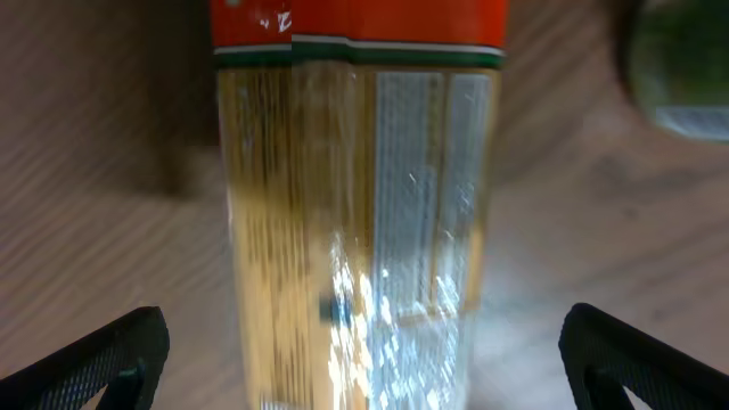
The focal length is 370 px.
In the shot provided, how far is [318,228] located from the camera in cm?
10.6

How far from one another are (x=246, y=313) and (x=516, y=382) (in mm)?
123

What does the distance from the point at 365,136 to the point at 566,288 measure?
114mm

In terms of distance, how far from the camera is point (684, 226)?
148 millimetres

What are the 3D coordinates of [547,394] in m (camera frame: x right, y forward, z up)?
(0.085, 0.168, -0.088)

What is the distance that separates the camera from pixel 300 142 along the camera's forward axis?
99 mm

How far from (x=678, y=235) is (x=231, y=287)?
182 mm

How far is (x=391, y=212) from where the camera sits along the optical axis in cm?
10.5

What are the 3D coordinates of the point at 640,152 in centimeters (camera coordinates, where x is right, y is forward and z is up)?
(10.6, 13.9, 1.9)

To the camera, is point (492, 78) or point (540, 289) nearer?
point (492, 78)

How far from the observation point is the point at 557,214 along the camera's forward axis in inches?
5.67

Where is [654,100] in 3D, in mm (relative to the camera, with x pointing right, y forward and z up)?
(98, 122, 34)

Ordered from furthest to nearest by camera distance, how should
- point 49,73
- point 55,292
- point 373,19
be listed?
point 55,292
point 49,73
point 373,19

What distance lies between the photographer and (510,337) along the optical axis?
0.519ft

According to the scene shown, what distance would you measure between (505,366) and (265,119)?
14.4 centimetres

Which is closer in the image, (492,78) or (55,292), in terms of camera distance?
(492,78)

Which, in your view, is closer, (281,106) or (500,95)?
(281,106)

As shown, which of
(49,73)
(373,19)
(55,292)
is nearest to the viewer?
(373,19)

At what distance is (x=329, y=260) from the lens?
0.355 ft

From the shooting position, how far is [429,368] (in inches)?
4.94

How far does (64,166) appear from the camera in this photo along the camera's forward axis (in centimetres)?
12.9

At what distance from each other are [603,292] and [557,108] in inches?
3.19

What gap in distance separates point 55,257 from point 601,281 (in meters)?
0.22
